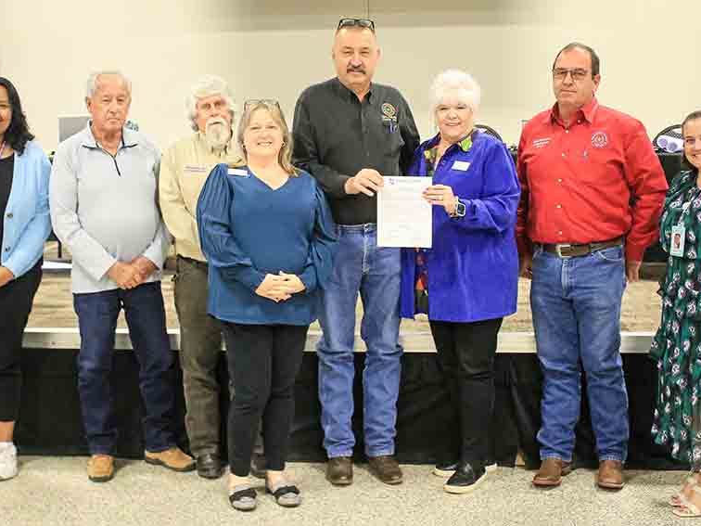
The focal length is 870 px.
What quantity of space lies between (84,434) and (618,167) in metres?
2.24

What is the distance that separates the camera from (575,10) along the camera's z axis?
8.11m

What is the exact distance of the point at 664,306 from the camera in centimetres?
291

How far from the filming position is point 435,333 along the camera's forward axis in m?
3.00

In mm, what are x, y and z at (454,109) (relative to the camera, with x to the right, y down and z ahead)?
(333, -488, 2786)

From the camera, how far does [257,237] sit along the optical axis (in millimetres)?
2730

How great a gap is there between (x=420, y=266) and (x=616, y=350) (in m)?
0.72

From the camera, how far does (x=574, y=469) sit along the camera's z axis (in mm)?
3245

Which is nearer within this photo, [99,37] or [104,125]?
[104,125]

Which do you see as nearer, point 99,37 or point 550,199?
point 550,199

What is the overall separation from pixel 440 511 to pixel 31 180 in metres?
1.82

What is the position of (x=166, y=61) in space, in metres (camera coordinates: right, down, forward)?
(-1.82, -1.99, 8.59)

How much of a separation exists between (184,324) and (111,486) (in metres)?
0.63

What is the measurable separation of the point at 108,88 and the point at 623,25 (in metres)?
6.30

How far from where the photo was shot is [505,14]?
818 cm

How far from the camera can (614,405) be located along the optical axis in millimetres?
3022

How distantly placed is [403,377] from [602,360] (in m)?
0.75

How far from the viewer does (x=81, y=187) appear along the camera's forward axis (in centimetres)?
301

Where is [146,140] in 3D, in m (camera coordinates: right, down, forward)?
(-0.74, -0.44, 3.14)

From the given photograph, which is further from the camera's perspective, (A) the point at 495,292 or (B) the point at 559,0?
(B) the point at 559,0

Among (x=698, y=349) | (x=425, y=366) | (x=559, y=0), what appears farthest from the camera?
(x=559, y=0)

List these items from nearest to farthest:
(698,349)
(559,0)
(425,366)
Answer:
(698,349), (425,366), (559,0)

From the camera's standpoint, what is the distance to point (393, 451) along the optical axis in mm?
3189
